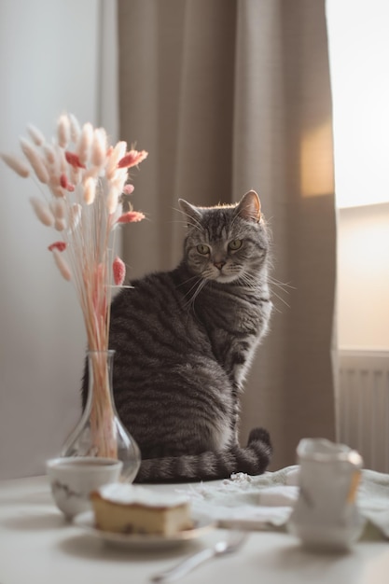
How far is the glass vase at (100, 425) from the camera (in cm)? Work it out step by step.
Edge pixels: (112, 350), (84, 456)
True size parallel to the image plane ≈ 17.7 cm
Size in the image = √((112 − 84)² + (456 − 350)²) = 110 px
Focal length ≈ 700 px
Distance from the camera = focal length × true size / size in the image = 700 × 17.7 / 110 = 112.6 cm
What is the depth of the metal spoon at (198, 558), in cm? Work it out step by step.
Edge pixels: (153, 583), (246, 536)
True size parallel to the image plane ≈ 12.2 cm
Size in the image = √((246 − 153)² + (583 − 536)²) = 104 px
Distance from the camera = focal length × true size / size in the image = 700 × 12.2 / 104 = 82.1 cm
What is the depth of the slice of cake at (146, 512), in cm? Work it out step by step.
Edge pixels: (92, 505), (191, 516)
True size parallel to the image plane ≈ 12.0 cm
Size in the image = √((191 − 92)² + (516 − 505)²) = 100 px
Distance from the camera = focal length × true size / size in the image = 700 × 12.0 / 100 = 84.0 cm
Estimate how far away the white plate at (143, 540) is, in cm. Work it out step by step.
Edge pixels: (72, 523), (215, 527)
True size parallel to the image plane ≈ 17.2 cm
Size in the image = √((215 − 72)² + (527 − 523)²) = 143 px
Distance from the camera = focal length × true size / size in the image = 700 × 17.2 / 143 = 84.2 cm
